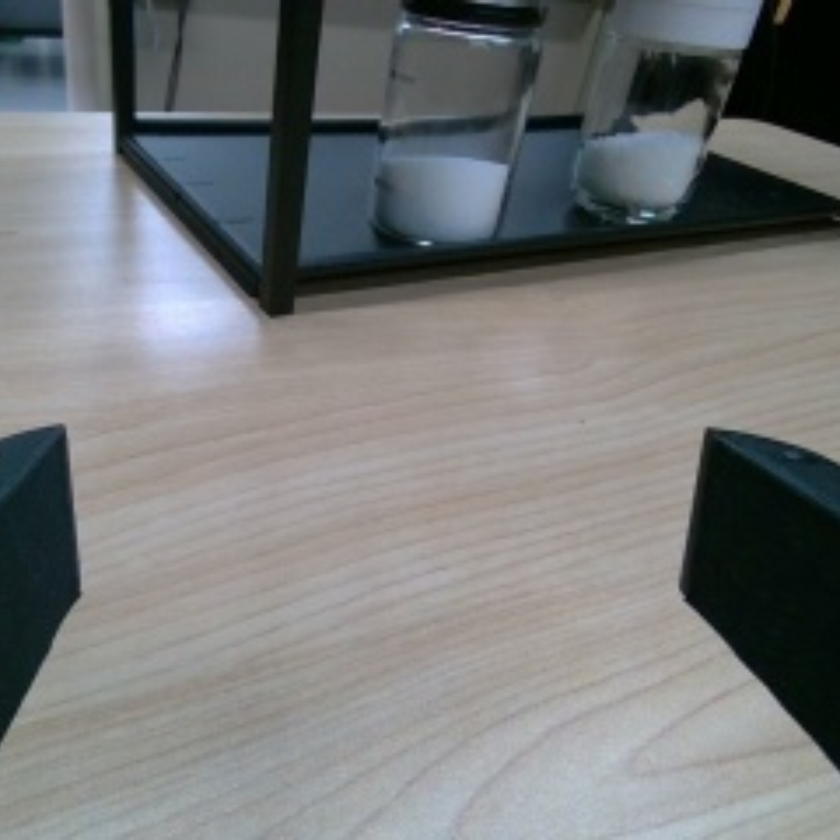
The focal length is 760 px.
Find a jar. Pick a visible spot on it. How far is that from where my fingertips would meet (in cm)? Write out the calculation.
Where the fingertips would meet: at (375, 470), depth ≈ 11.4 cm
Jar: at (467, 43), depth ≈ 27.5 cm
Forward = object depth − fingertip depth = 27.5 − 11.4 = 16.1 cm
Right of the fingertips ≈ 4.7 cm
Down from the fingertips ≈ -14.4 cm
Total distance = √(forward² + right² + down²) = √(16.1² + 4.7² + (-14.4)²) = 22.1 cm
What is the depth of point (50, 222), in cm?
32.6
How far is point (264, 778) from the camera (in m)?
0.135
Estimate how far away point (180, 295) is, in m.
0.283
